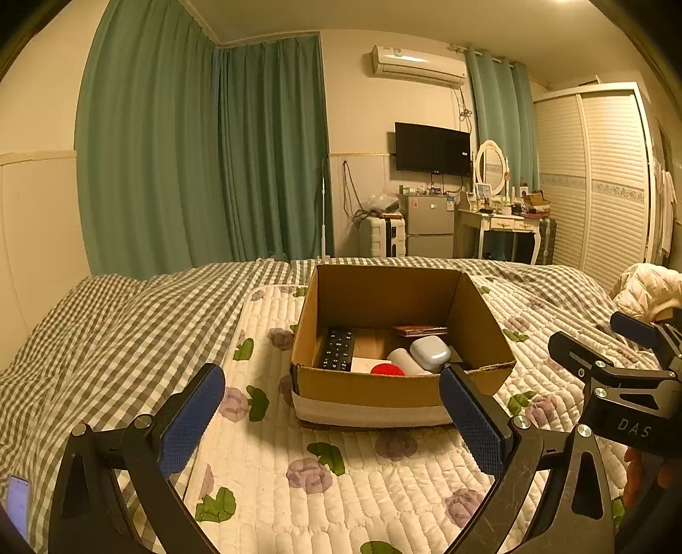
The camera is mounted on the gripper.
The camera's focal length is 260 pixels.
<question>Give me the depth of the spot at pixel column 407, row 486.</question>
<answer>19.0cm</answer>
<question>Can you tell how far the spot at pixel column 160, row 176 is from the camera?</question>
<answer>107.7cm</answer>
<question>depth of the spot at pixel column 270, row 388</question>
<answer>29.6cm</answer>
<question>I'm trying to tell which is farther from the camera, the spot at pixel column 119, row 185 or the spot at pixel column 359, row 287.</question>
<answer>The spot at pixel column 119, row 185</answer>
<question>Range to the spot at pixel column 448, row 469?</question>
<answer>20.0cm</answer>
<question>Give the depth of the spot at pixel column 382, row 339 relative to the camera.</question>
<answer>38.7cm</answer>
<question>If you stretched a string from the spot at pixel column 119, row 185 straight to the spot at pixel column 407, row 486, how long would it be?</question>
<answer>133.3cm</answer>
